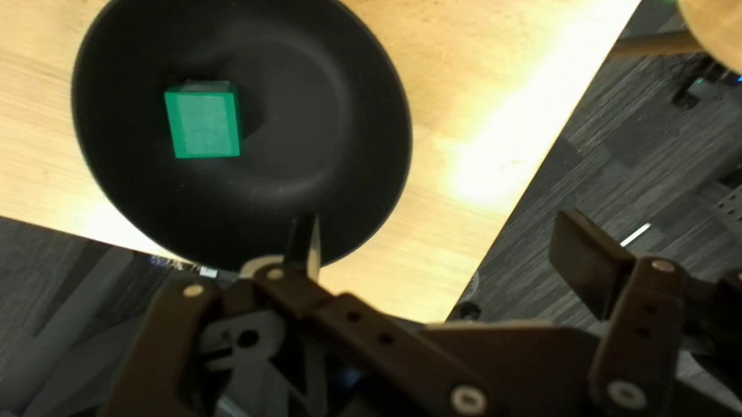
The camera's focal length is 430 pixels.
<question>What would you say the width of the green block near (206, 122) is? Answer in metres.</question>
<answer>0.039 m</answer>
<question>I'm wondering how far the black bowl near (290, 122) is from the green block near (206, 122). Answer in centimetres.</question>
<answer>5.4 cm</answer>
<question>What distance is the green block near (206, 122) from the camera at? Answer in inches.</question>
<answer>9.8 in</answer>
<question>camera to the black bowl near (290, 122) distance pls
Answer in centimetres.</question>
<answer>28.2 cm</answer>
